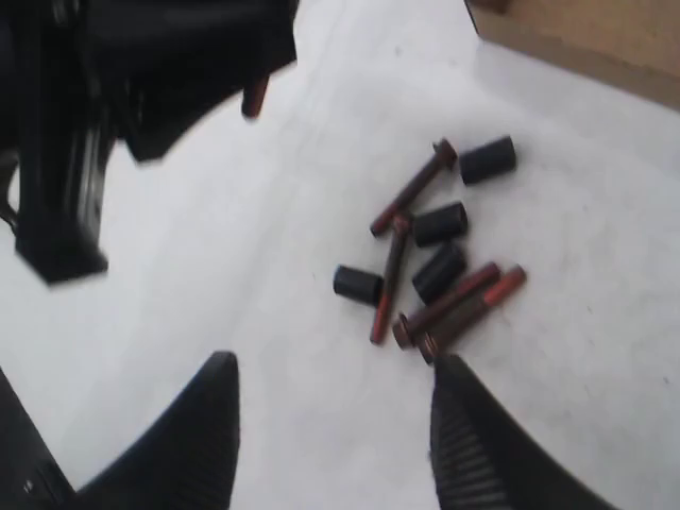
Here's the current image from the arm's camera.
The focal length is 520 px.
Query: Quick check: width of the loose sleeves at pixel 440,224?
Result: approx. 20 millimeters
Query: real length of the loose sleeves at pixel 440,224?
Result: approx. 36 millimeters
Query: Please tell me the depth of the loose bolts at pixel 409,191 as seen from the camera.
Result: approx. 342 millimeters
